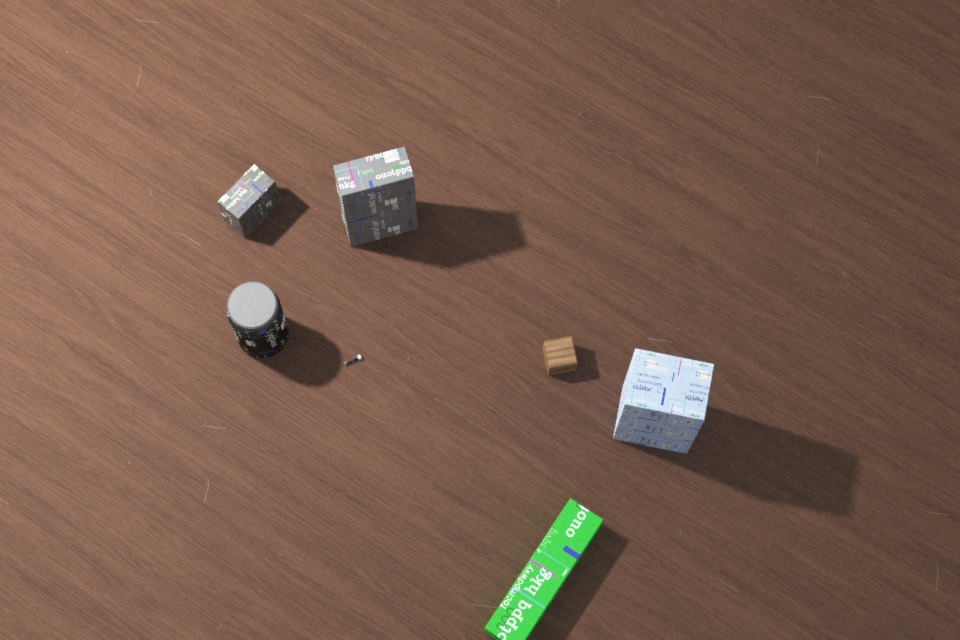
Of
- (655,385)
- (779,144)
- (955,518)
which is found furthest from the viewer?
(779,144)

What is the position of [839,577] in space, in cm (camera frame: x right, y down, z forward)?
(42.2, 30.2, 208.5)

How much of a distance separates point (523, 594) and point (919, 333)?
23.18 inches

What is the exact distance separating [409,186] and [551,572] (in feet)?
1.56

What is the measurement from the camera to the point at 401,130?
2248 millimetres

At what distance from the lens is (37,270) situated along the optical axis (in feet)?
7.18

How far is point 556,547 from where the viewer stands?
6.739 ft

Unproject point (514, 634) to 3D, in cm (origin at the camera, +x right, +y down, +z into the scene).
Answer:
(3.9, 35.9, 202.4)

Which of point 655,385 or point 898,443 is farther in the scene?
point 898,443

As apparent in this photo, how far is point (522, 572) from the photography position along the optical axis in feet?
6.71

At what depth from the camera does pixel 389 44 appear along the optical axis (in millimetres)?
2283

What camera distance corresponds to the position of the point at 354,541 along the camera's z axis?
209.2 cm

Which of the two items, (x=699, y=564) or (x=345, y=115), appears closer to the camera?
(x=699, y=564)

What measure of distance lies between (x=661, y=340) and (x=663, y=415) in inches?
7.99

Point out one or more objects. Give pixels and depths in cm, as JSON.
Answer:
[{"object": "box", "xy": [663, 401], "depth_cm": 197.4}]

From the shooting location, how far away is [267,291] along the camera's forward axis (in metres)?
2.06

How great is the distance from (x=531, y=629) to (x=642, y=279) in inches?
18.06

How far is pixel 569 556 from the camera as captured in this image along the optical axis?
2051 mm
